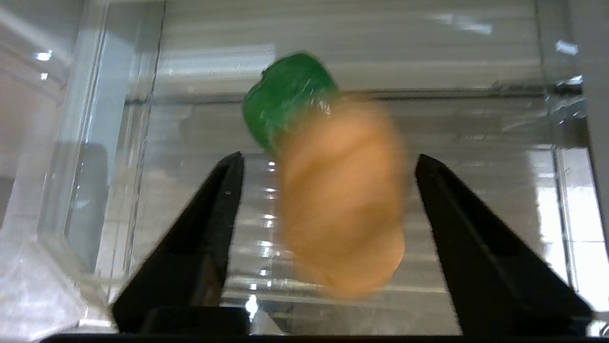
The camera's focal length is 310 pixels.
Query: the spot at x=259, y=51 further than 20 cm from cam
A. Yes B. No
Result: A.
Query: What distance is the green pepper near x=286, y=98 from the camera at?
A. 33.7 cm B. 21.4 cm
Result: B.
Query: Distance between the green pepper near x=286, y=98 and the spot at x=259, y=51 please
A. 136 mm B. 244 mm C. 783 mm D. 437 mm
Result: A.
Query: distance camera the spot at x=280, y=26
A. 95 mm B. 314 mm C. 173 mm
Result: B.
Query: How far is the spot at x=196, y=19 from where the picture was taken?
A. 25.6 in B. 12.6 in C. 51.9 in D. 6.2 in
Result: B.
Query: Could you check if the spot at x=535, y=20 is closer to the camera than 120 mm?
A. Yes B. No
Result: B.
